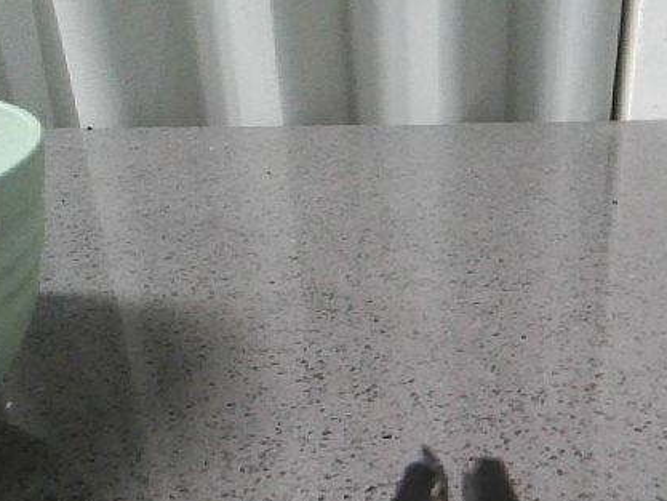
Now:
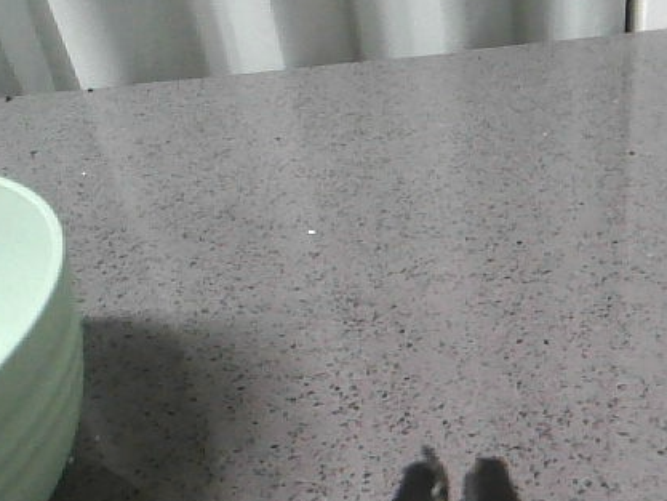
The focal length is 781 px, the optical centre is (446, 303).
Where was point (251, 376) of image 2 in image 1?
[214, 347]
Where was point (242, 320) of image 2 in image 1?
[211, 303]
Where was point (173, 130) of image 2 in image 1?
[166, 160]
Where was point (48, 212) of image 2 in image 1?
[30, 119]
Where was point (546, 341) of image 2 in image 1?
[523, 336]
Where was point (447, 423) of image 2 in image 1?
[415, 395]
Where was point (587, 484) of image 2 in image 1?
[560, 451]
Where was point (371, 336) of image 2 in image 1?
[344, 323]
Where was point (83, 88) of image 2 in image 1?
[83, 127]
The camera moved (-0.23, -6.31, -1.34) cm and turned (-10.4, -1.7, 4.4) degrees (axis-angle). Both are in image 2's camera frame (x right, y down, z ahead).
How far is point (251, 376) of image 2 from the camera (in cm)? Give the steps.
In image 1: (214, 347)
Lens distortion: small
Without the rotation = (214, 347) rotated by (10.4, 1.7, -4.4) degrees = (237, 222)
Parallax in y = 222 - 376 = -154 px
Pixels from centre = 222 - 303 = -81 px
Depth = (focal length × move down - pixels from centre × move ahead) / parallax = (781 × (-6.31) - (-81) × (-1.34)) / (-154) = (-4928.11 - 108.54) / (-154) = -5036.65 / (-154) = 32.7 cm
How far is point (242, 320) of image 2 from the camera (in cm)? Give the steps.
In image 1: (211, 303)
Lens distortion: small
Without the rotation = (211, 303) rotated by (10.4, 1.7, -4.4) degrees = (228, 178)
Parallax in y = 178 - 320 = -142 px
Pixels from centre = 178 - 303 = -125 px
Depth = (focal length × move down - pixels from centre × move ahead) / parallax = (781 × (-6.31) - (-125) × (-1.34)) / (-142) = (-4928.11 - 167.5) / (-142) = -5095.61 / (-142) = 35.9 cm
